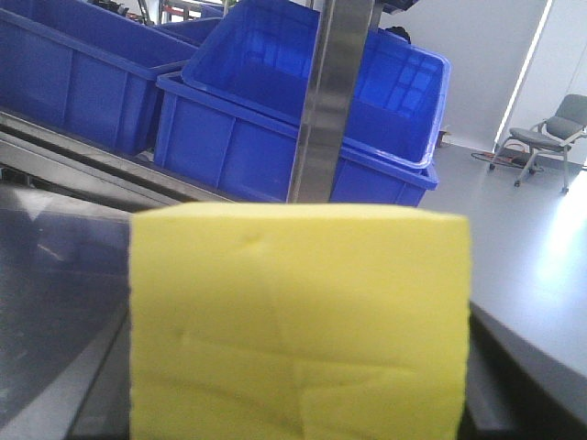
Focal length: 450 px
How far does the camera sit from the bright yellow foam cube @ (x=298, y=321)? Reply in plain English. In this image, the depth of the bright yellow foam cube @ (x=298, y=321) is roughly 76 mm.
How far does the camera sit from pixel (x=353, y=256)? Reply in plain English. In this image, the depth of pixel (x=353, y=256) is roughly 74 mm.
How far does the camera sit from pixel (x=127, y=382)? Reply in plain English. In this image, the depth of pixel (x=127, y=382) is roughly 81 mm.
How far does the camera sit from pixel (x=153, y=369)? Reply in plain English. In this image, the depth of pixel (x=153, y=369) is roughly 79 mm.
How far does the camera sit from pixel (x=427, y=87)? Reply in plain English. In this image, the depth of pixel (x=427, y=87) is roughly 927 mm.
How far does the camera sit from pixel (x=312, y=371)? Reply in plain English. In this image, the depth of pixel (x=312, y=371) is roughly 78 mm.
